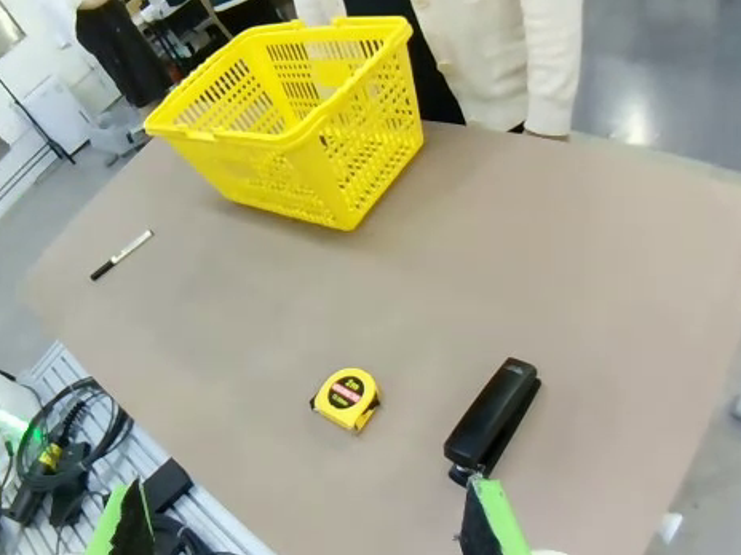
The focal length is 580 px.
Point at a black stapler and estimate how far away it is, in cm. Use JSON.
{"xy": [475, 447], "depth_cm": 44.9}
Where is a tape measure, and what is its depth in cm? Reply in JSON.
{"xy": [347, 399], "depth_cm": 56.6}
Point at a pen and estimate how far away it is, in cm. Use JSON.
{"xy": [115, 259], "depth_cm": 98.4}
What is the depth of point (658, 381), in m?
0.445
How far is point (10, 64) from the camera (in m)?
3.760
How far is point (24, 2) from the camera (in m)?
3.658
